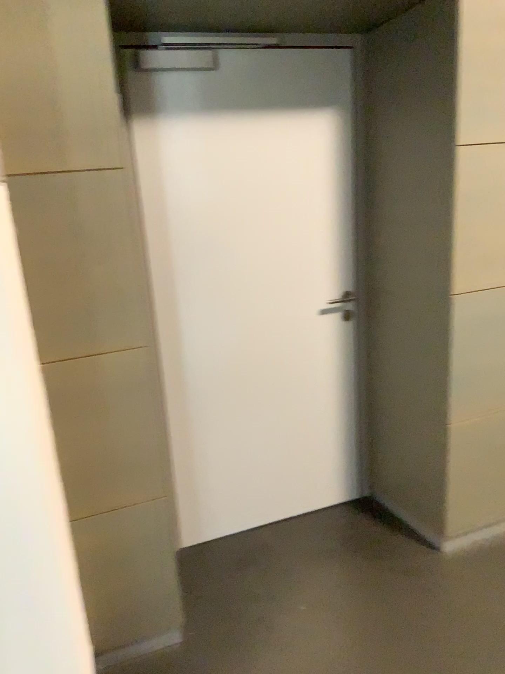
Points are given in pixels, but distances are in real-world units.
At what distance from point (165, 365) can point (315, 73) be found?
4.14ft

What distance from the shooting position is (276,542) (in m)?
2.44

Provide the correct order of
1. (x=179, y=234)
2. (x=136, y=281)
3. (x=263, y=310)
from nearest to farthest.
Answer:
1. (x=136, y=281)
2. (x=179, y=234)
3. (x=263, y=310)

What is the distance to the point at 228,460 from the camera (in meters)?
2.42

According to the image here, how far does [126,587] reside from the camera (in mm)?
1821

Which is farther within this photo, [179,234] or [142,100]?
[179,234]

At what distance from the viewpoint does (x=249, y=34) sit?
2.00 meters

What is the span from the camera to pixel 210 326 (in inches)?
88.1

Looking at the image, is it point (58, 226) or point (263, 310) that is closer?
point (58, 226)

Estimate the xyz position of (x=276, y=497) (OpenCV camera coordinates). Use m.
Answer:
(0.11, 0.76, 2.54)

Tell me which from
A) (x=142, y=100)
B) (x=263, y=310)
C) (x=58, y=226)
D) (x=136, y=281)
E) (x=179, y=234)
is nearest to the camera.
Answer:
(x=58, y=226)

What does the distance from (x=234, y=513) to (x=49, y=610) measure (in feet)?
4.16

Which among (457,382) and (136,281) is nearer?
(136,281)

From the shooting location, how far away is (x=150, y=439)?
5.67ft

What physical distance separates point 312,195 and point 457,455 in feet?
3.85

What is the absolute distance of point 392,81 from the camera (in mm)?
2113

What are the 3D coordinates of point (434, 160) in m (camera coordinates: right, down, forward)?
(0.65, -0.60, 1.99)

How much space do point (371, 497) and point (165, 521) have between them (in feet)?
4.04

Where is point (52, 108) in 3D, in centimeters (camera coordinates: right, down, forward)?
(-51, -56, 142)

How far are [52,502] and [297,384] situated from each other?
4.50ft

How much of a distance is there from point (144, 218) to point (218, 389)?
752 mm

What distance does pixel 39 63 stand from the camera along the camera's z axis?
139cm

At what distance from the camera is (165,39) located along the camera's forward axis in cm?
191
